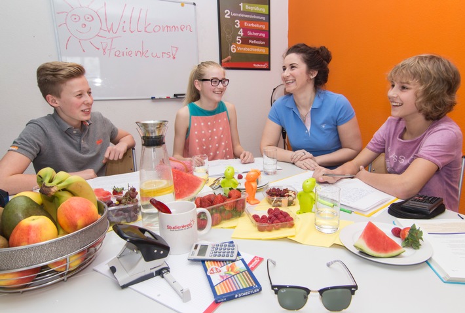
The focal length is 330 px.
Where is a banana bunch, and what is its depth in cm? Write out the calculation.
Location: (61, 189)
Opposite edges: (38, 185), (94, 193)
Size in the image = sqrt((94 - 38)**2 + (193 - 185)**2) = 57 px
Actual size ~ 11.8 cm
Distance from the camera = focal length * actual size / size in the image = 330 * 11.8 / 57 = 68.3 cm
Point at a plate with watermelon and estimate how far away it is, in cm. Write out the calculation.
Location: (382, 244)
Opposite edges: (340, 232), (430, 257)
Size in the image = sqrt((430 - 340)**2 + (257 - 232)**2) = 93 px
Actual size ~ 20.3 cm
Distance from the camera = focal length * actual size / size in the image = 330 * 20.3 / 93 = 72.0 cm
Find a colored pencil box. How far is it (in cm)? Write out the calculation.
Location: (230, 279)
Opposite edges: (204, 269), (260, 288)
Size in the image = sqrt((260 - 204)**2 + (288 - 269)**2) = 59 px
Actual size ~ 11.6 cm
Distance from the camera = focal length * actual size / size in the image = 330 * 11.6 / 59 = 64.9 cm
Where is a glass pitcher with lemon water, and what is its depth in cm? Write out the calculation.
Location: (154, 170)
Opposite edges: (154, 121), (154, 229)
Size in the image = 229 - 121 = 108 px
Actual size ~ 28.4 cm
Distance from the camera = focal length * actual size / size in the image = 330 * 28.4 / 108 = 86.8 cm
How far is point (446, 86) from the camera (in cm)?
120.6
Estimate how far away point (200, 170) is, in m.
1.312
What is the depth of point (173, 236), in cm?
72.8
